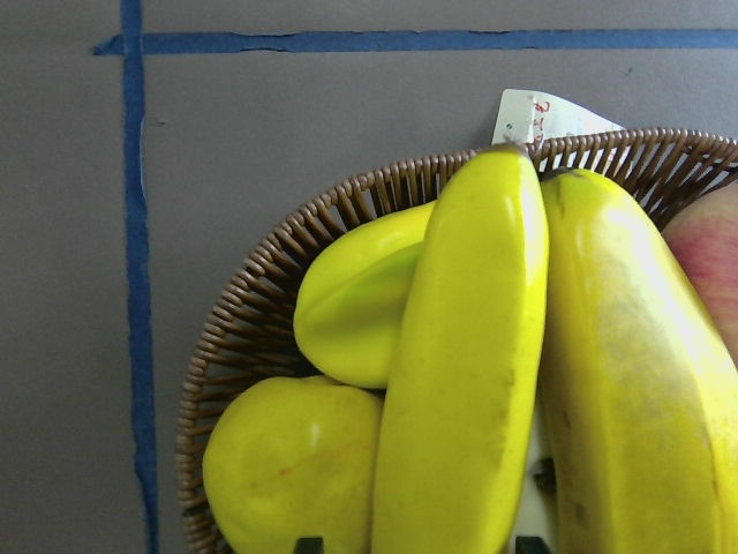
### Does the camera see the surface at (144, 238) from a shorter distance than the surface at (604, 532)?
No

